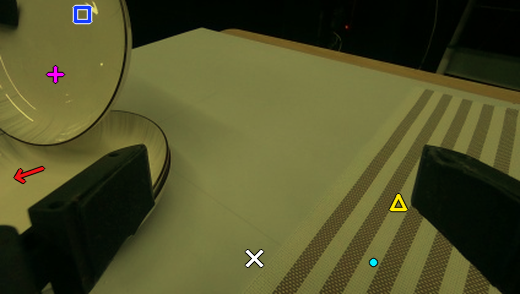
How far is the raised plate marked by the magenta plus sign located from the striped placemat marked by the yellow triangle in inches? 12.8
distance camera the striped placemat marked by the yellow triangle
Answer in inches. 8.5
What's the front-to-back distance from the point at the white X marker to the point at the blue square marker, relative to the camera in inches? 1.7
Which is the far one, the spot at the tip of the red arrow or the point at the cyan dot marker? spot at the tip of the red arrow
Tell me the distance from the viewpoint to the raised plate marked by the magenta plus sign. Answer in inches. 9.6
